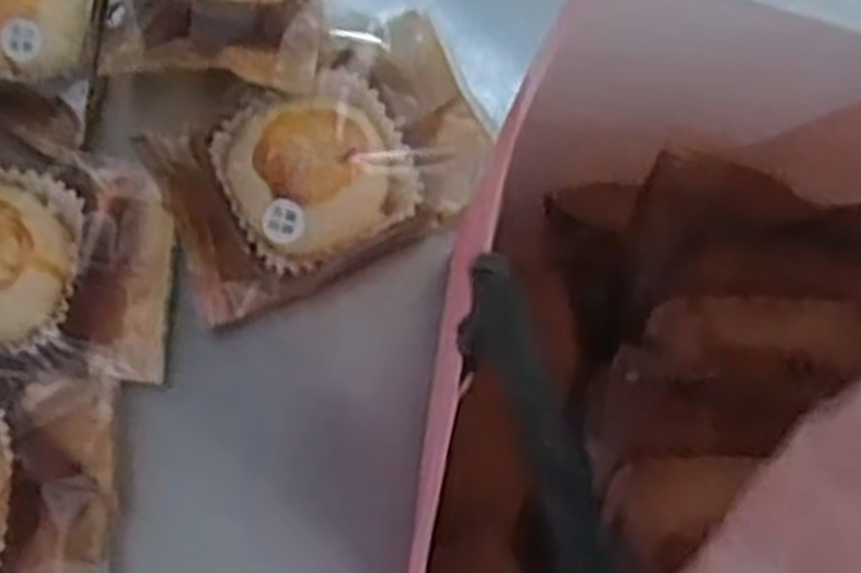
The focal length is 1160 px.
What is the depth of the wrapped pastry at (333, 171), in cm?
41.3
